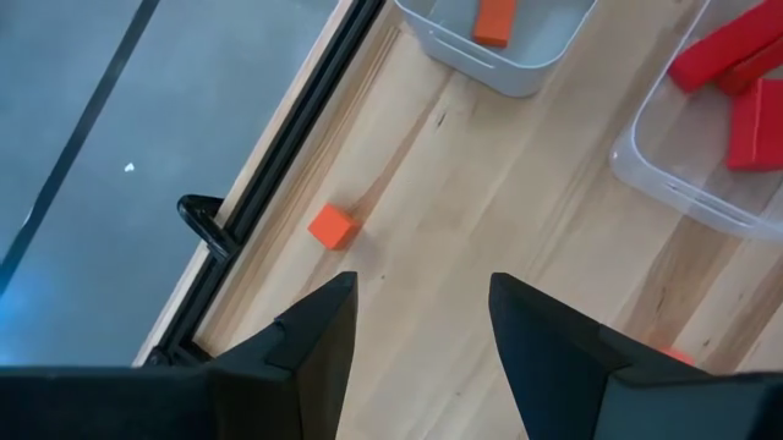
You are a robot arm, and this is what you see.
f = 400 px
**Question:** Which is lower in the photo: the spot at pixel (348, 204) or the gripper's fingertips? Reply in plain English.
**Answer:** The gripper's fingertips are lower in the photo.

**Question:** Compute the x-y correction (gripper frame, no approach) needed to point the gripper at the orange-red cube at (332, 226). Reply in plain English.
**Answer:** The alignment correction needed for the orange-red cube at (332, 226) in the gripper's frame is 66 mm to the left and 67 mm down.

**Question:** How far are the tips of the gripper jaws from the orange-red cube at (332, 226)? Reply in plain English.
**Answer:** The orange-red cube at (332, 226) lies roughly 251 mm from the fingertips.

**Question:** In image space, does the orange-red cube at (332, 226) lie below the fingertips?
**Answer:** No.

